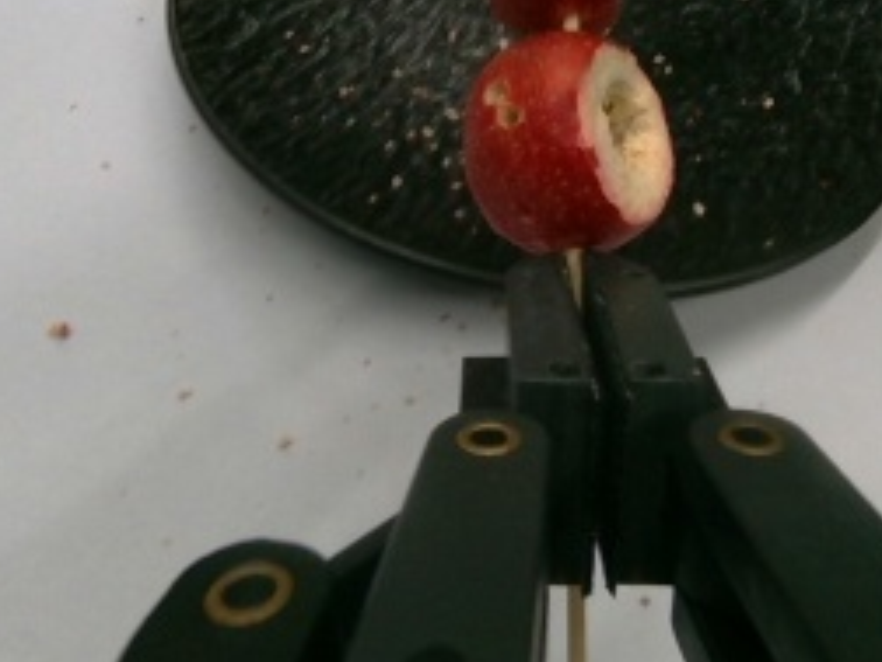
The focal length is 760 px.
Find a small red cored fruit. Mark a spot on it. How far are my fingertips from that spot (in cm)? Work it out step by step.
Where the fingertips would meet: at (562, 324), depth ~ 11.4 cm
Small red cored fruit: at (565, 155), depth ~ 8.1 cm
Ahead = object depth - fingertip depth = 8.1 - 11.4 = -3.3 cm
Right of the fingertips ~ -0.2 cm
Down from the fingertips ~ -2.0 cm
Total distance = sqrt(ahead**2 + right**2 + down**2) = sqrt((-3.3)**2 + (-0.2)**2 + (-2.0)**2) = 3.9 cm
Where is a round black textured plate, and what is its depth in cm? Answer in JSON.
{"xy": [330, 19], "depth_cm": 21.2}
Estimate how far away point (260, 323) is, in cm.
17.1
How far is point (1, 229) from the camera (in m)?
0.177
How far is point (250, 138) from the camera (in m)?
0.172
